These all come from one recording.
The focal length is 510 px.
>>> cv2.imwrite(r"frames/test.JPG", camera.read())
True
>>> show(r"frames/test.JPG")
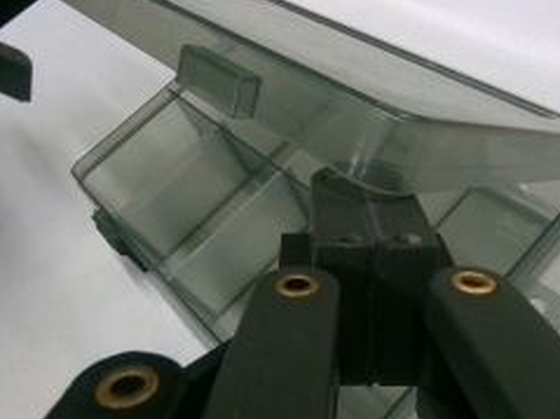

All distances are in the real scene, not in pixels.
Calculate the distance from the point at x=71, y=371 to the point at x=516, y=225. Approx. 211mm
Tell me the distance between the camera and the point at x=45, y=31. Approx. 446mm
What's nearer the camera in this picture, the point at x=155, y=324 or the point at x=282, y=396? The point at x=282, y=396
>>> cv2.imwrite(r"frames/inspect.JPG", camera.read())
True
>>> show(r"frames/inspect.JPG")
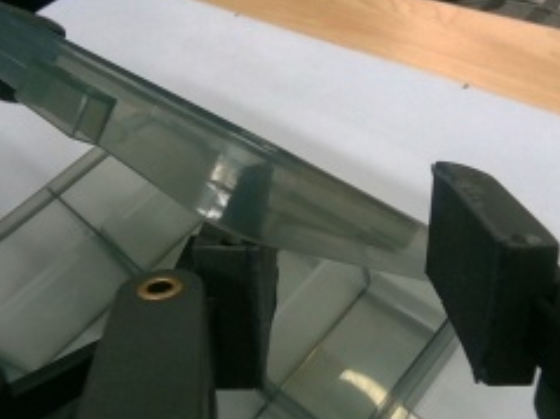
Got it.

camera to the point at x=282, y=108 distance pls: Approx. 318mm
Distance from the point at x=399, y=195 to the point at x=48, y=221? Approx. 175mm
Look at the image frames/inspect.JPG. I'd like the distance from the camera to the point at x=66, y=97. Approx. 132mm
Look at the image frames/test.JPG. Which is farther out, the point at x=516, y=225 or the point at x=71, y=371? The point at x=71, y=371
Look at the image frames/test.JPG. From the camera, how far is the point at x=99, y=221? Approx. 240mm
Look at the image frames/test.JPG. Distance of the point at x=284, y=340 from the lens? Approx. 64mm
